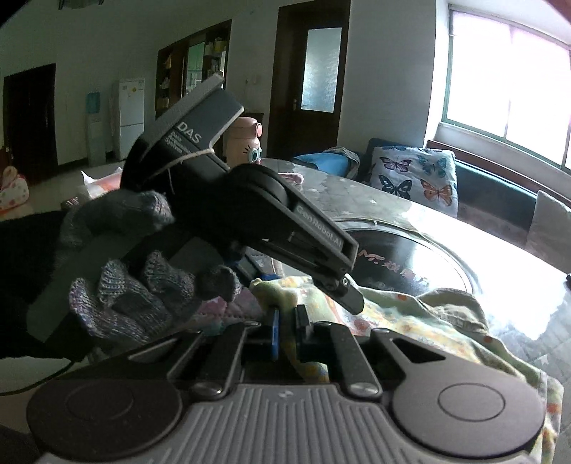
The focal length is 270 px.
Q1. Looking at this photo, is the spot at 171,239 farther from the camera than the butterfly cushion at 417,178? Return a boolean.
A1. False

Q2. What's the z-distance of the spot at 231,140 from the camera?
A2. About 62.2 cm from the camera.

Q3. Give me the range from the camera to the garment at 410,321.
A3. Maybe 23.5 cm.

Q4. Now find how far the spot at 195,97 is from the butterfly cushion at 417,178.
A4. 171.8 cm

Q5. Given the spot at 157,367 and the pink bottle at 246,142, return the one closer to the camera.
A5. The spot at 157,367, it seems.

